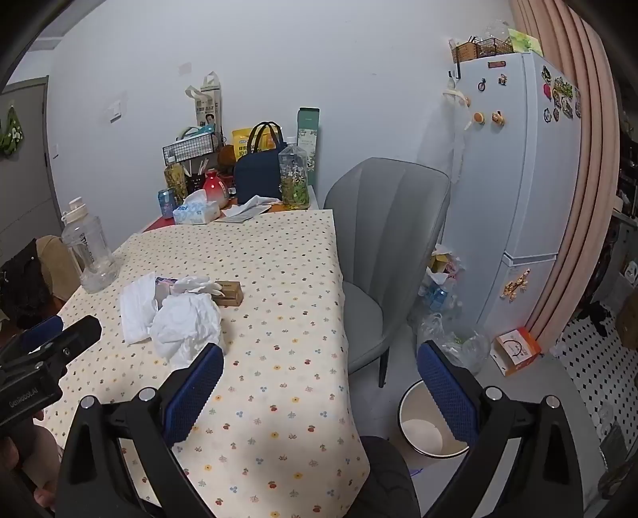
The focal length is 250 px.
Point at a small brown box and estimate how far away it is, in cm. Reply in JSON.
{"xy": [230, 293], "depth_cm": 36.3}
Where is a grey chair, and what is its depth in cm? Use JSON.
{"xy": [383, 255], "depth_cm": 77.4}
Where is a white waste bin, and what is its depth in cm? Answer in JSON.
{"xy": [423, 430], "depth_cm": 61.3}
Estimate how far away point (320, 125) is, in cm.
97.7
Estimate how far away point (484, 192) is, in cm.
85.8
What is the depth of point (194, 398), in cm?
7.7
